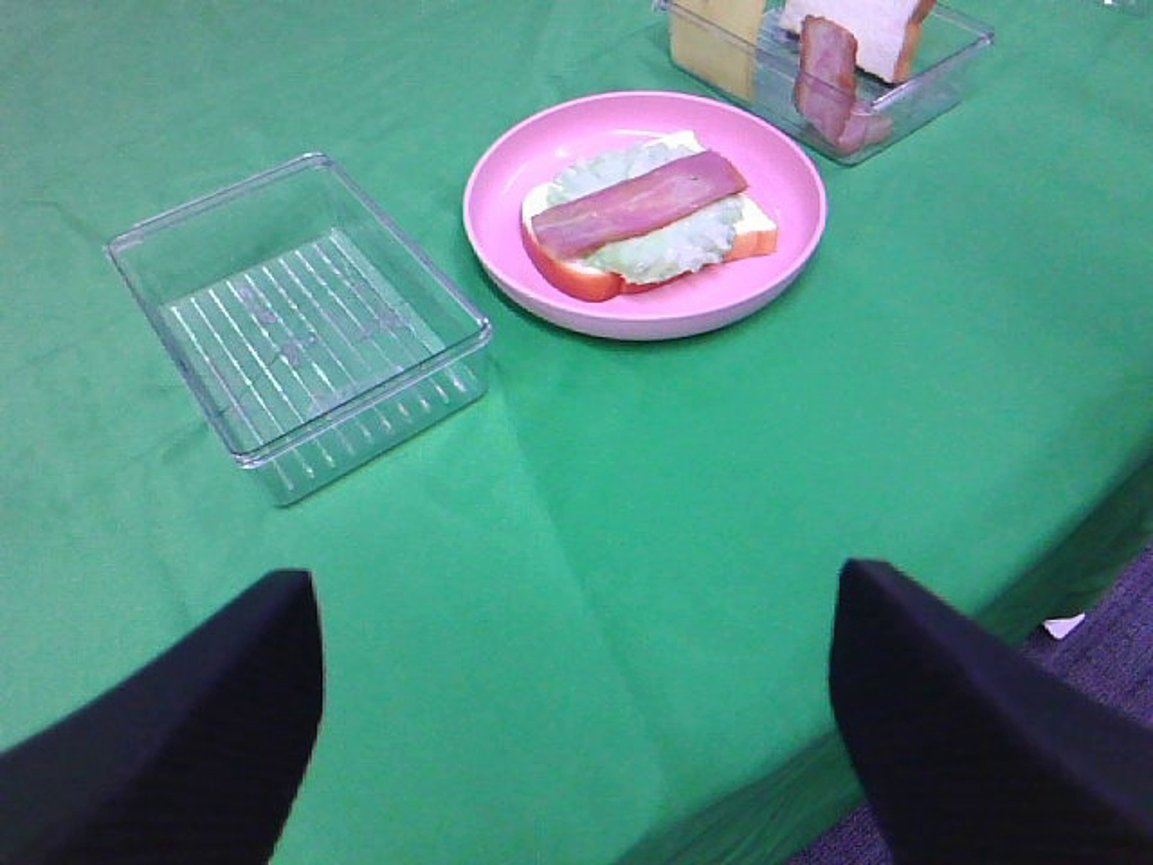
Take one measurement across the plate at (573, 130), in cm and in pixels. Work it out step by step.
Real size: about 20.8 cm
Opposite edges: (463, 216), (824, 216)
Size in pixels = 824 - 463 = 361 px
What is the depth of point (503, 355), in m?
0.486
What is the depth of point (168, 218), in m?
0.497
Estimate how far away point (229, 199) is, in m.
0.511
